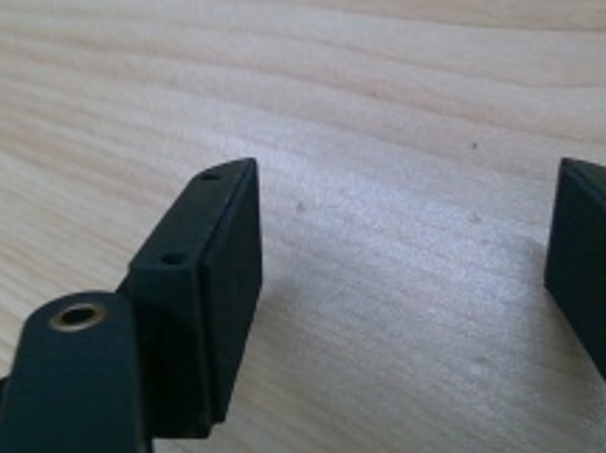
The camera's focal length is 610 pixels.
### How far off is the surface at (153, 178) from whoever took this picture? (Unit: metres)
0.129

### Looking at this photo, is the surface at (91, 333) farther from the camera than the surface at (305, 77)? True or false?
false

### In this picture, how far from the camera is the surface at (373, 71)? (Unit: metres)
0.133

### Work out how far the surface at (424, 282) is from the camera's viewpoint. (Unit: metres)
0.111

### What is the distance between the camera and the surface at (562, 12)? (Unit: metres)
0.133

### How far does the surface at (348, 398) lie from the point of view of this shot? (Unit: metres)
0.104

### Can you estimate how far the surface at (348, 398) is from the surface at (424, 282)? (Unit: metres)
0.024

